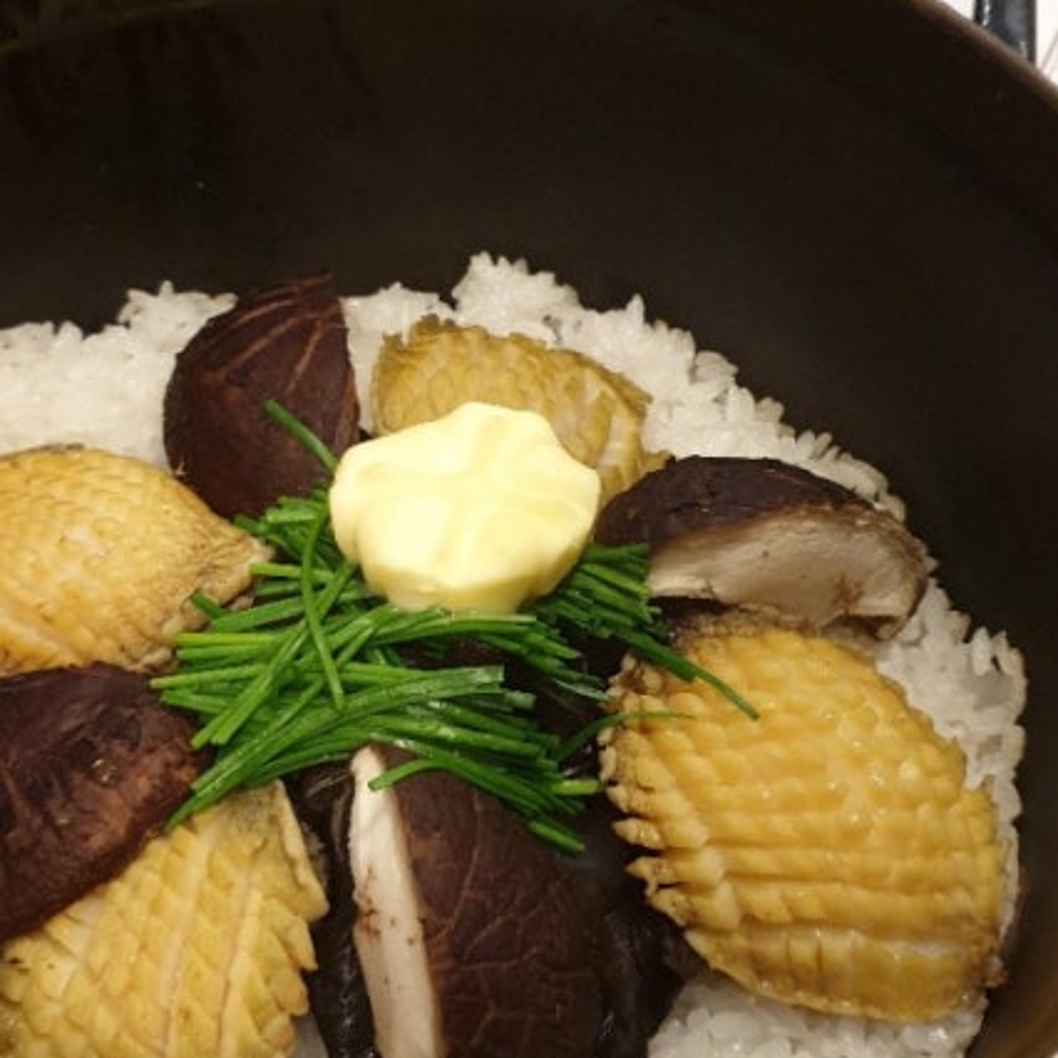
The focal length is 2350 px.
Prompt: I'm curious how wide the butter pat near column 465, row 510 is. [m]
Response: Probably around 0.040 m.

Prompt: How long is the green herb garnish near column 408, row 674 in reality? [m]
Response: It's about 0.085 m long.

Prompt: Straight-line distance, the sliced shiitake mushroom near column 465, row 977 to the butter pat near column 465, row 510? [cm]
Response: Somewhere around 7.8 cm.

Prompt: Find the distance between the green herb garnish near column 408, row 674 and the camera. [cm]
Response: 33.9 cm, roughly.

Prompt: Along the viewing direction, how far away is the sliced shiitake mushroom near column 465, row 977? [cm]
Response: Around 29.8 cm.

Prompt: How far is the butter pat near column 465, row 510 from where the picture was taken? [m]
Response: The depth is 0.348 m.

